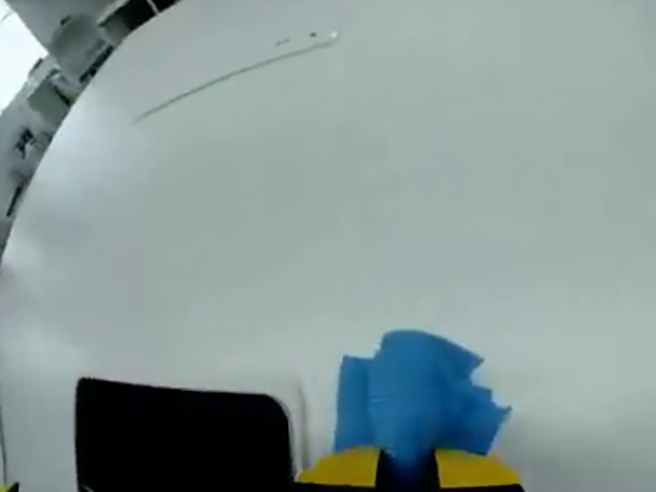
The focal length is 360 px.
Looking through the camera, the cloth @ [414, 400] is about 10.1 cm away.
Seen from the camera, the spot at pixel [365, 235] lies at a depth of 20.4 cm.
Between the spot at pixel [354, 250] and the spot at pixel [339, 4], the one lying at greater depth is the spot at pixel [339, 4].
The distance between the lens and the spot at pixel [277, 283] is 21.0 cm.
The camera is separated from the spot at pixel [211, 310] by 22.0 cm.
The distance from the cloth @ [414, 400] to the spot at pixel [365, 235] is 11.6 cm.
